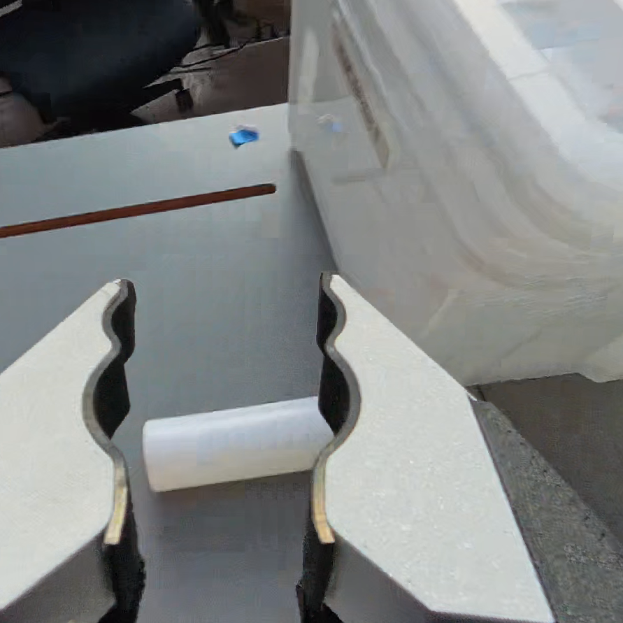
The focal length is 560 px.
the spot at (229, 219) depth value:
76.2 cm
camera-to-spot at (319, 172) distance:
71.3 cm
closer to viewer the spot at (87, 587) vs the spot at (243, 326):
the spot at (87, 587)
camera-to-spot at (574, 468) distance:
64.1 cm
distance from camera to the spot at (355, 203):
58.0 cm
Euclidean distance the spot at (87, 587) to the spot at (574, 468):
66.2 cm
the spot at (51, 442) distance from lens:
7.9 cm
d(the spot at (355, 203), the spot at (243, 326)):
20.2 cm
